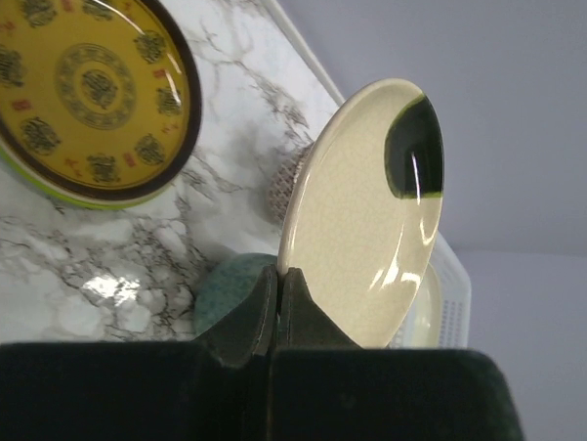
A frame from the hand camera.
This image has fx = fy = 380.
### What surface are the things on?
A marble-patterned surface

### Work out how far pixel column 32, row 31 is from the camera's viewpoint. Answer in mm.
It's about 225 mm away.

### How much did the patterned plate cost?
Can't tell from the photo

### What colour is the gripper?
Black

